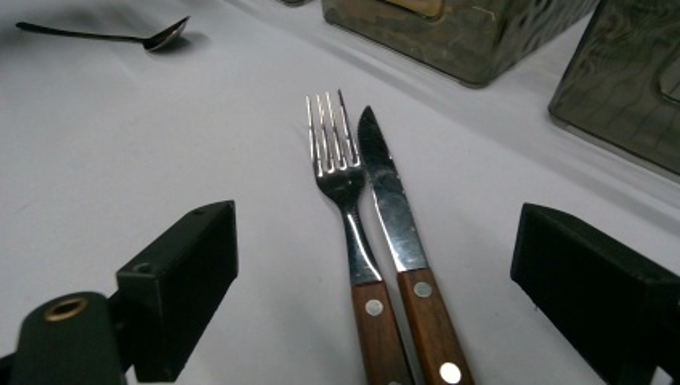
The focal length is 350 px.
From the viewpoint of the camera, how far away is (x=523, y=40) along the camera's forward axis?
208 millimetres

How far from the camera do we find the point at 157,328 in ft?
0.20

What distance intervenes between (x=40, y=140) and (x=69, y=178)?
1.96 inches

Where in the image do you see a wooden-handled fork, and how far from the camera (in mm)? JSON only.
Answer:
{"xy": [334, 161], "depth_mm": 178}

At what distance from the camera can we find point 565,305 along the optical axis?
0.256 ft

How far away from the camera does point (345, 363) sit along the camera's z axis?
0.384 feet

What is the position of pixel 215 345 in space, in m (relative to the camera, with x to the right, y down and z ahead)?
(-0.044, 0.055, 0.124)

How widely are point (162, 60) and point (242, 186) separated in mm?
158

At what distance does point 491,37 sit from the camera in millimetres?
187

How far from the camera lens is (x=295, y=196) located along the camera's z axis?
166 mm

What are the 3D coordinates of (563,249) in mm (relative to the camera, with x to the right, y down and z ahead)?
(50, 13, 78)

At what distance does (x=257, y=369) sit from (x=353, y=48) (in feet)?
0.70

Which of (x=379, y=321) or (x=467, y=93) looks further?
(x=467, y=93)

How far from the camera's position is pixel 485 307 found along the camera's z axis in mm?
126

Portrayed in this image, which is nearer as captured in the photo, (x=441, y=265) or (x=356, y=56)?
(x=441, y=265)

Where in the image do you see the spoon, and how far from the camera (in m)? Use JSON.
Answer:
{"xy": [161, 37], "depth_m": 0.267}

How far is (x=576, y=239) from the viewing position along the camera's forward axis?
7.4 cm

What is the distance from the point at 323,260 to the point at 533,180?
0.10 meters

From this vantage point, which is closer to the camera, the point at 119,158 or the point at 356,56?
the point at 119,158
